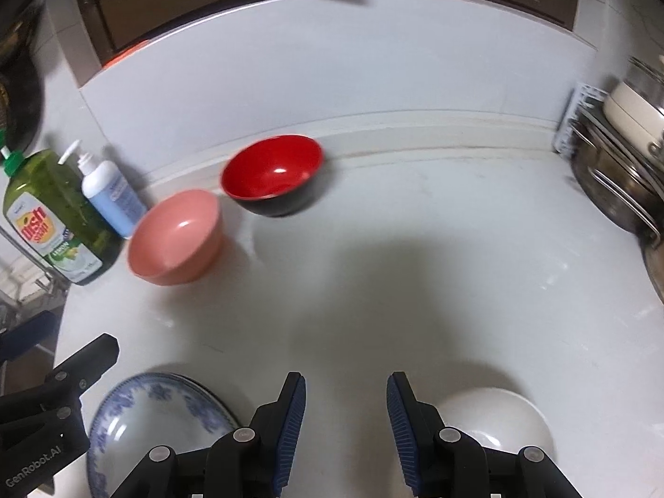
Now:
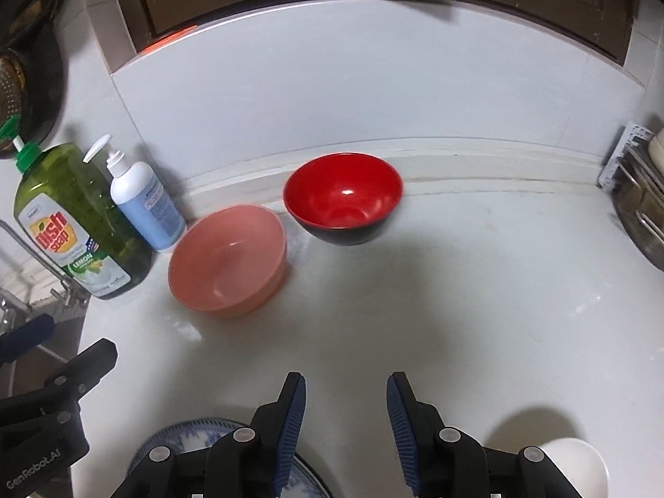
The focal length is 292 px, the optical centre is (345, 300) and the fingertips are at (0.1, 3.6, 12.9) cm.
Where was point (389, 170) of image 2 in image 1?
[315, 146]
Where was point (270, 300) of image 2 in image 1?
[210, 268]
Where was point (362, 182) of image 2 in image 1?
[291, 159]
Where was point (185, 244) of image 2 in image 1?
[142, 227]
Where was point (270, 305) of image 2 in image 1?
[210, 272]
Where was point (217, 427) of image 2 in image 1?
[163, 379]
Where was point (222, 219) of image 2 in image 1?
[173, 204]
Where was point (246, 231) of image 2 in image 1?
[192, 211]
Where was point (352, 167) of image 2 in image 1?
[283, 148]
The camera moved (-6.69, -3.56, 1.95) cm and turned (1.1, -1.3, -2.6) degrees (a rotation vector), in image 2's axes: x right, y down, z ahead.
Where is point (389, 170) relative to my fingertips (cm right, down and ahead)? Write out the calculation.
In image 1: (315, 146)
Lens distortion: too large to triangulate
Depth ~ 28.8 cm
Right of the camera ~ 4.7 cm
Down from the camera ~ -13.8 cm
Offset = (right, down, depth) - fingertips = (4.7, -13.8, 28.8) - (0.1, 3.6, 12.9) = (4.6, -17.4, 15.9) cm
Between the fingers? no
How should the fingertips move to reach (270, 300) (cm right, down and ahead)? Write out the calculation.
In image 1: (210, 268)
Lens distortion: too large to triangulate
Depth ~ 29.5 cm
Right of the camera ~ -7.7 cm
Down from the camera ~ 0.1 cm
Offset = (right, down, depth) - fingertips = (-7.7, 0.1, 29.5) - (0.1, 3.6, 12.9) = (-7.8, -3.5, 16.6) cm
Between the fingers? no
